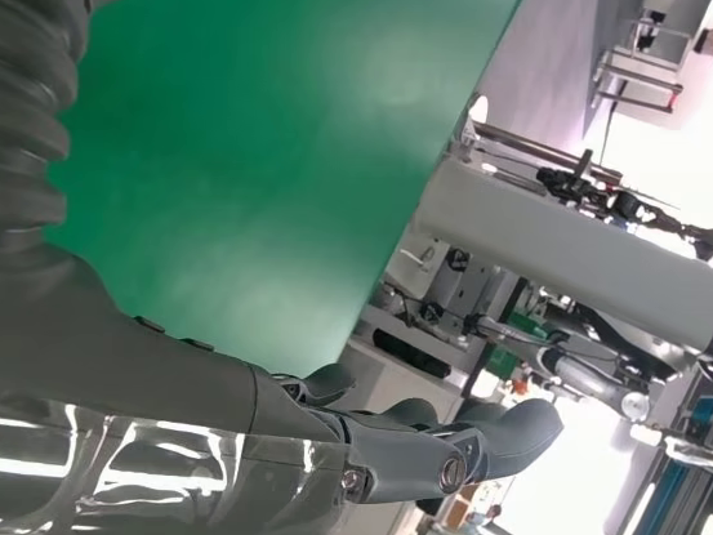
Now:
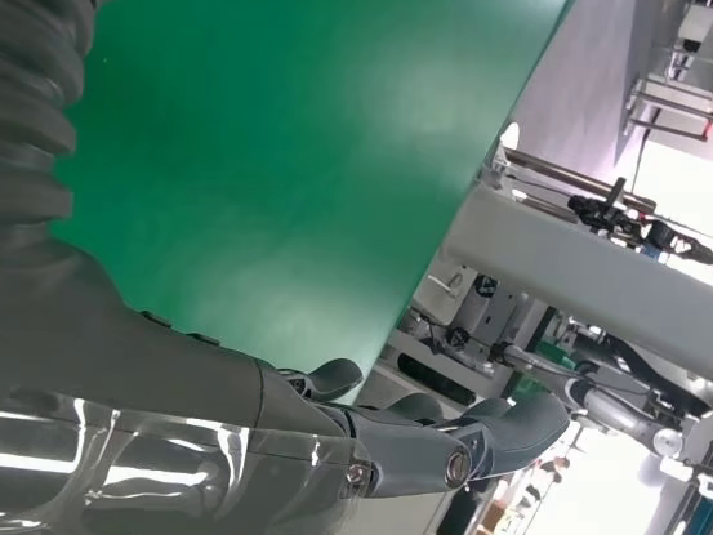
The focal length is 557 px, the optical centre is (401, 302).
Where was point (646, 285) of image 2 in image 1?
[614, 255]
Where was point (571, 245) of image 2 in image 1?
[541, 217]
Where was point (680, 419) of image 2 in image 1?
[646, 383]
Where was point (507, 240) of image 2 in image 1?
[477, 213]
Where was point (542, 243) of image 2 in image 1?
[511, 215]
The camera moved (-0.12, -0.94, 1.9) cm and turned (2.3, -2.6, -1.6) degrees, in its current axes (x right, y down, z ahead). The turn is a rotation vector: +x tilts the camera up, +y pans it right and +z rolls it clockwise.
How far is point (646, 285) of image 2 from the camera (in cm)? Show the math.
Same point in image 1: (614, 255)
Lens distortion: small
Without the rotation = (614, 255) rotated by (-2.3, 2.6, 1.6) degrees = (644, 283)
Parallax in x = 644 - 646 = -2 px, too small to triangulate
Depth ≈ 139.5 cm
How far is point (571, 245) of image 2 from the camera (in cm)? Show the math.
Same point in image 1: (541, 217)
Lens distortion: small
Without the rotation = (541, 217) rotated by (-2.3, 2.6, 1.6) degrees = (569, 243)
Parallax in x = 569 - 571 = -2 px, too small to triangulate
Depth ≈ 147.0 cm
